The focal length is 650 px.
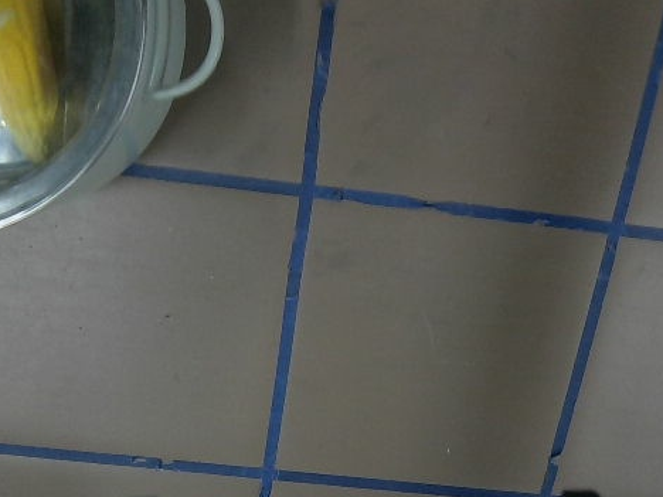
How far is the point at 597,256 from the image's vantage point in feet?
1.667

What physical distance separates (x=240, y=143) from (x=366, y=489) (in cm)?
30.2

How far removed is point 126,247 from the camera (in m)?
0.482

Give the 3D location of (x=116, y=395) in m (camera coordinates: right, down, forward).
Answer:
(-0.170, 0.116, 0.510)

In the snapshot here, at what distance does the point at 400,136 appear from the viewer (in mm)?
476

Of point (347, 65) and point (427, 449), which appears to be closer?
point (347, 65)

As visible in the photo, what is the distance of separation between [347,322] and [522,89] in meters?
0.213

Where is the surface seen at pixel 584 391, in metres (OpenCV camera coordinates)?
(0.205, 0.117, 0.535)

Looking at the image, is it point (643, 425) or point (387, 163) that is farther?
point (643, 425)

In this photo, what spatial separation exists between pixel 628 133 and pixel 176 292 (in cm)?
35.5

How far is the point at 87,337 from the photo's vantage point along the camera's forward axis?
1.631 feet

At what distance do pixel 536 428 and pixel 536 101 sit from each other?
0.263 m

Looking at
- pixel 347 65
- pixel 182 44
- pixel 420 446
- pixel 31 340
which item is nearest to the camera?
pixel 182 44

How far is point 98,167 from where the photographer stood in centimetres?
34.9

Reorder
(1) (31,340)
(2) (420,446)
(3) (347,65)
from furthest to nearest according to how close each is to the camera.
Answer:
(2) (420,446)
(1) (31,340)
(3) (347,65)

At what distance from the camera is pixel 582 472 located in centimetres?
55.4

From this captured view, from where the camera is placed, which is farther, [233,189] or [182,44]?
[233,189]

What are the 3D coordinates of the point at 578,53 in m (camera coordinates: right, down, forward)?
(0.174, -0.138, 0.471)

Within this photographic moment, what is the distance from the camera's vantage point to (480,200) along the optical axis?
1.613 ft

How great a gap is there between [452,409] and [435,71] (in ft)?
0.870

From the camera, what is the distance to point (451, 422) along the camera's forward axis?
534mm

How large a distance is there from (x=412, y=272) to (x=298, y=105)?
0.497ft

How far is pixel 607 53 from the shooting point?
0.472 meters
